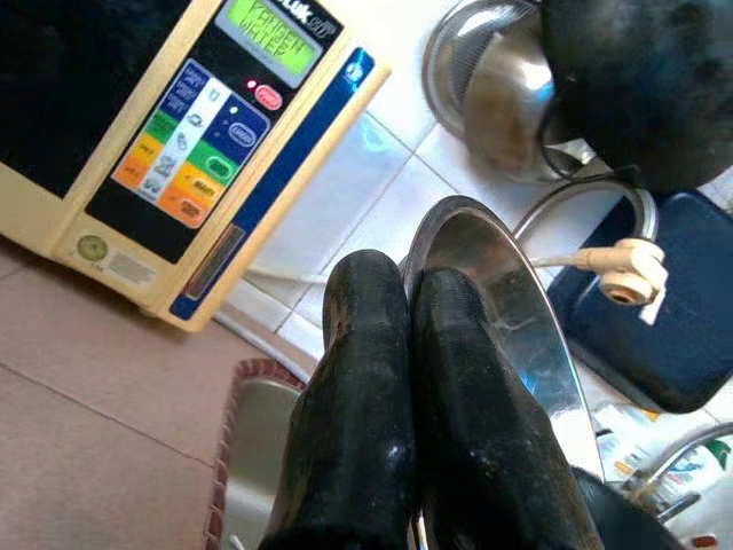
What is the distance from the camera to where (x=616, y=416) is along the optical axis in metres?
0.639

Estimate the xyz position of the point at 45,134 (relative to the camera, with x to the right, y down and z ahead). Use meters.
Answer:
(-0.209, -0.091, 0.296)

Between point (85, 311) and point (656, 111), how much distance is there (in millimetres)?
468

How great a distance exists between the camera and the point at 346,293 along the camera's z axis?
8.4cm

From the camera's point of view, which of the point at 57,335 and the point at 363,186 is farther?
the point at 363,186

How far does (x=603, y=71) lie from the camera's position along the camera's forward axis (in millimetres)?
369

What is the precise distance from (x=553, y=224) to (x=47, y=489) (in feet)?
1.721

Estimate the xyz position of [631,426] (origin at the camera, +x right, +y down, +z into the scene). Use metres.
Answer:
(0.362, 0.209, 0.635)

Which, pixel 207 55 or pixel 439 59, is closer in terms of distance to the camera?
pixel 207 55

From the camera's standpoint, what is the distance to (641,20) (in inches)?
13.51

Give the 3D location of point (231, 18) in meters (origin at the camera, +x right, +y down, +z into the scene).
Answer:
(-0.089, -0.167, 0.299)

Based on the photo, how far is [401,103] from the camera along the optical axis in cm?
50.5

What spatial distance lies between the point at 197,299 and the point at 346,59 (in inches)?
8.11

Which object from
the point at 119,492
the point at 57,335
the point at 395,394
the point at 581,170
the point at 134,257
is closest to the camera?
the point at 395,394

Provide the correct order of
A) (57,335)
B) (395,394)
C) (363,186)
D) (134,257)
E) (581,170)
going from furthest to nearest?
(363,186)
(581,170)
(134,257)
(57,335)
(395,394)

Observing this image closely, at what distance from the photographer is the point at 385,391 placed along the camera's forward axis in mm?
61

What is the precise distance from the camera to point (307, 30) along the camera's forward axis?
30.9 cm

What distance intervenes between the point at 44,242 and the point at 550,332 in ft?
1.075

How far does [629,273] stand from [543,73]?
192 millimetres

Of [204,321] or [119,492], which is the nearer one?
[119,492]

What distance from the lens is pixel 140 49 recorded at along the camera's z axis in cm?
29.4

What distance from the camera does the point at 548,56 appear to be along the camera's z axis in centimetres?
39.3

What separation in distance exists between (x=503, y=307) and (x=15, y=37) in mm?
325
